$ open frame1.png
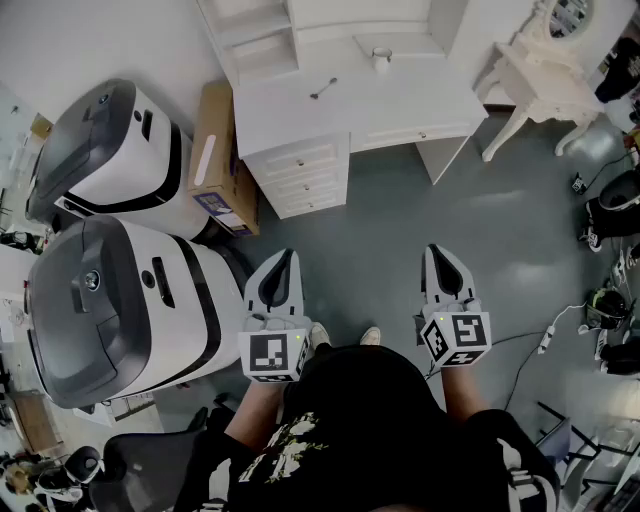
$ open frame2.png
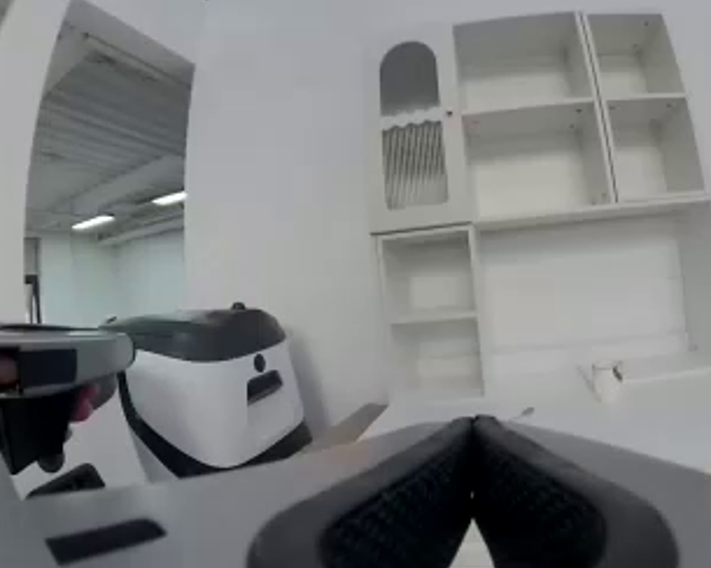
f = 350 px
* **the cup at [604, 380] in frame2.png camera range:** 693 mm.
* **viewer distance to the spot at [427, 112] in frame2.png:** 912 mm.
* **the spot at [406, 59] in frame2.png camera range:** 933 mm.
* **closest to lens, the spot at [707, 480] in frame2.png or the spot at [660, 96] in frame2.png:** The spot at [707, 480] in frame2.png.
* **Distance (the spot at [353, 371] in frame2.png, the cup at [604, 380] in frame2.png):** 883 mm.
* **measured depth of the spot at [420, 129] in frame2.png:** 923 mm.
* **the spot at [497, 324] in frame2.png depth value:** 1110 mm.
